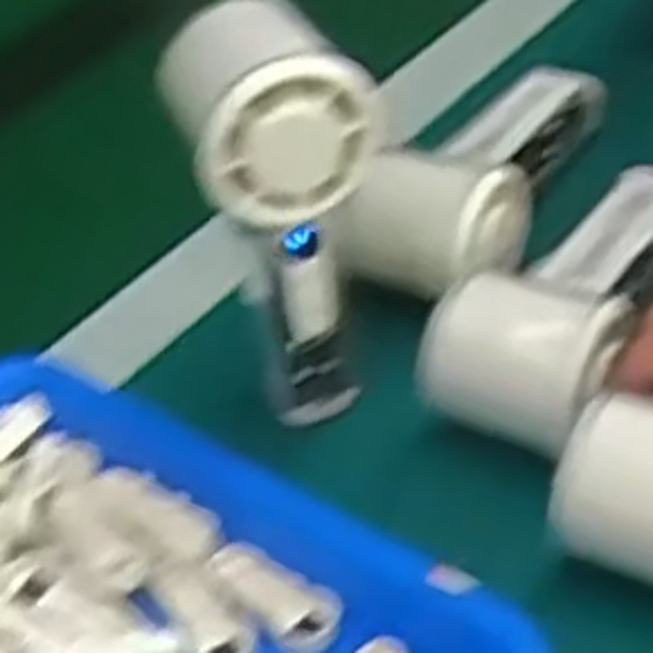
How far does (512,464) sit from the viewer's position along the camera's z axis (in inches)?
18.56

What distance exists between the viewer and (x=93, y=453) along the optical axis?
1.595 feet

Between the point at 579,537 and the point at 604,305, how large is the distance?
0.082 m

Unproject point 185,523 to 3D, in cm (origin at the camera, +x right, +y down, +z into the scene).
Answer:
(-4.7, 6.6, 45.3)

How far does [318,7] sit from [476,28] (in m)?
0.749

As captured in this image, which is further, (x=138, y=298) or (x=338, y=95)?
(x=138, y=298)

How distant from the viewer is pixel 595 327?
451 mm

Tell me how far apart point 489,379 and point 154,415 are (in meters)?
0.119

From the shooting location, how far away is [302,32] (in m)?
0.434

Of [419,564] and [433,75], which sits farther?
[433,75]

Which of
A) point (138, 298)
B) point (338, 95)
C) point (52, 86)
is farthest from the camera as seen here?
point (52, 86)

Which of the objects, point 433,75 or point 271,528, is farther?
point 433,75

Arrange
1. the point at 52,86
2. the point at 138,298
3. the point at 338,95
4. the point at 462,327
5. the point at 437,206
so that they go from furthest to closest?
the point at 52,86
the point at 138,298
the point at 437,206
the point at 462,327
the point at 338,95

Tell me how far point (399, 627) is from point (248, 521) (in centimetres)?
6.7

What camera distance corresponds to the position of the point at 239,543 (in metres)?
0.450

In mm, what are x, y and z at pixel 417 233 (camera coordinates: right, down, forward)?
(36, -36, 527)

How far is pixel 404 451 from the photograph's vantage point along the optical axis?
493 millimetres

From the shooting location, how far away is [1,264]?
683 millimetres

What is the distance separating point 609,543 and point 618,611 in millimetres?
23

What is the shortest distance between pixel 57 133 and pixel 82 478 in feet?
1.004

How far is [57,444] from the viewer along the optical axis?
49.0cm

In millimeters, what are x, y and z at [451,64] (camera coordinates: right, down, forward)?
(70, -147, 758)

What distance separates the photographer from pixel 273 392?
1.676 feet
